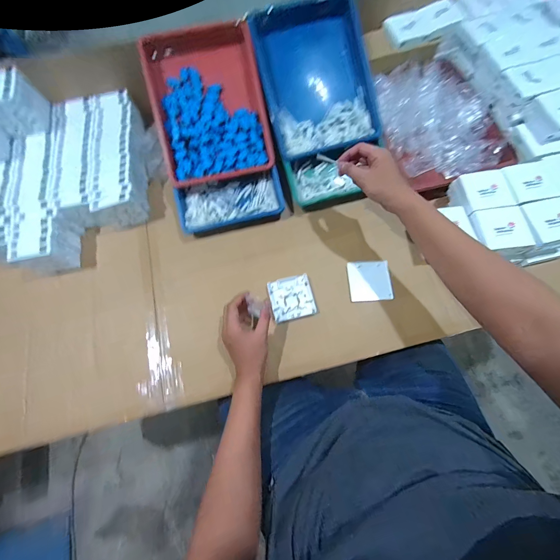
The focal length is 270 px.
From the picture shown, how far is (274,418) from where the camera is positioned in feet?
1.610

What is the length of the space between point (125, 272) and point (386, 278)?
597 mm

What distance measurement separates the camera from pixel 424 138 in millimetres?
650

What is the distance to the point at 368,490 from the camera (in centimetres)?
29.4

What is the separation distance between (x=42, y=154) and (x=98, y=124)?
0.143 m

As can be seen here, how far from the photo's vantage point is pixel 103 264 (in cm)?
63.9

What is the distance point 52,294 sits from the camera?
0.635 m

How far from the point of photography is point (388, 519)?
0.848 ft

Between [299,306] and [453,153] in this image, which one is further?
[453,153]

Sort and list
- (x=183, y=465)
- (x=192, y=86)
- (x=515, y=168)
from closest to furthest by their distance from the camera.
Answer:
(x=515, y=168) → (x=192, y=86) → (x=183, y=465)

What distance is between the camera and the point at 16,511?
1104 mm

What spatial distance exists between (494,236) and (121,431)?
4.785 feet

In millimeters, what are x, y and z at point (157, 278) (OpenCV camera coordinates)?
(-273, -4, 601)

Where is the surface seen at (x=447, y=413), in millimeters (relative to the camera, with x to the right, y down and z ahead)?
(248, 198, 398)

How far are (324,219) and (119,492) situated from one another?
53.40 inches

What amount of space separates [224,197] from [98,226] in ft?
1.013

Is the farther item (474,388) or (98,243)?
(474,388)

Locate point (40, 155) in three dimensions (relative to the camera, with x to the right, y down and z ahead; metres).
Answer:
(-0.552, -0.287, 0.618)

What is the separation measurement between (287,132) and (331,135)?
102 mm

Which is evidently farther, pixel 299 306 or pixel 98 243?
pixel 98 243

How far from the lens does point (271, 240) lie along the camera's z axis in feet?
2.074

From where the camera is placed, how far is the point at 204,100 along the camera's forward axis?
60.7cm

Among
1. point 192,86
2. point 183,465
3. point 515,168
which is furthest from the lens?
point 183,465
